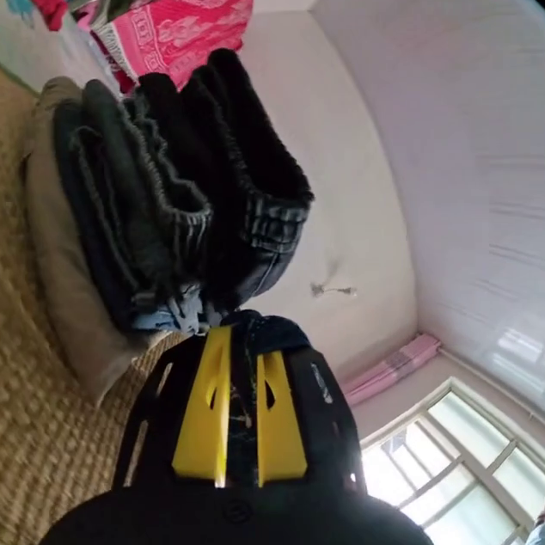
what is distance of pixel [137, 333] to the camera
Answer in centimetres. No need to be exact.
About 25 cm.
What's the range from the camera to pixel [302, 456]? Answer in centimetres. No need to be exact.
About 5 cm.
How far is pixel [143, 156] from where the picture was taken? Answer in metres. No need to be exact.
About 0.20 m.
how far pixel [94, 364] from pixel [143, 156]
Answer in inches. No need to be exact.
About 8 in.
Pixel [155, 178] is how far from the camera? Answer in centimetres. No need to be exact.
About 19 cm.
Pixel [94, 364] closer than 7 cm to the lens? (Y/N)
N.
